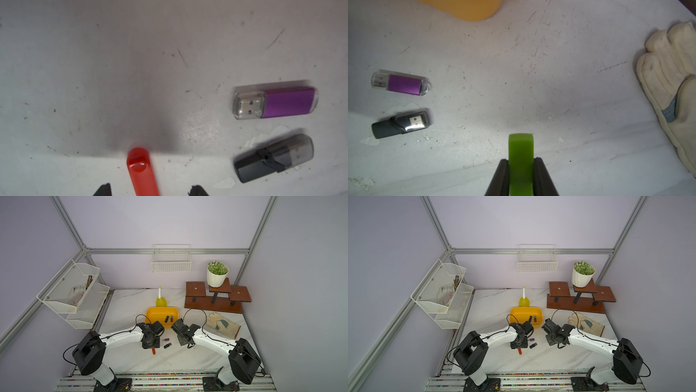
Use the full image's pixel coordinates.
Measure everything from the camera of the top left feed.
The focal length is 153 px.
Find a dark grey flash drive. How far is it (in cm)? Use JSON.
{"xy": [273, 159], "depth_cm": 10.8}
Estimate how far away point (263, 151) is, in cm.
11.2
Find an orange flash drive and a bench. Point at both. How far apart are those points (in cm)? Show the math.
Orange flash drive: at (143, 183), depth ≈ 11.5 cm
Bench: at (32, 91), depth ≈ 9.7 cm
Difference across the image ≈ 9.3 cm
Depth difference = 11.5 − 9.7 = 1.8 cm
Straight-line distance = √(difference across the image² + depth difference²) = √(9.3² + 1.8²) = 9.5 cm
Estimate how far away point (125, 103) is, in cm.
10.1
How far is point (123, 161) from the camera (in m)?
0.117
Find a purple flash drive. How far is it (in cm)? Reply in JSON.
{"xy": [280, 102], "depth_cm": 9.6}
